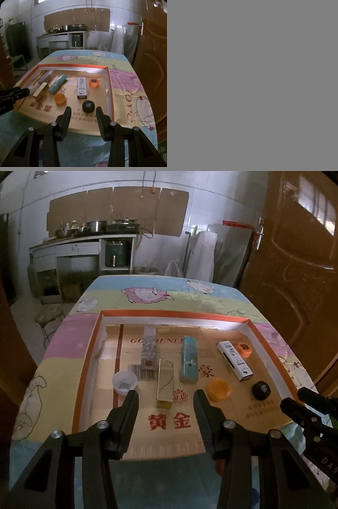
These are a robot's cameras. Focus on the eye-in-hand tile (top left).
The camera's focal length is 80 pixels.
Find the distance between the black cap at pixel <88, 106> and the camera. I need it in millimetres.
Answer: 179 millimetres
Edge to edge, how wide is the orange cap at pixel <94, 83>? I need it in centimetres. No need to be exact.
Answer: 3 centimetres
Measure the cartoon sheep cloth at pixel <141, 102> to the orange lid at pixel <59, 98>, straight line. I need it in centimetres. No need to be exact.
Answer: 24 centimetres
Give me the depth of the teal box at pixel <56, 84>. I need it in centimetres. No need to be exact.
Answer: 23 centimetres
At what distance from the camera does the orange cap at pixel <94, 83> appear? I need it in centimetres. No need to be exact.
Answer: 23 centimetres
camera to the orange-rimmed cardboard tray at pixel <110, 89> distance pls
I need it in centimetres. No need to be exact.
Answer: 21 centimetres
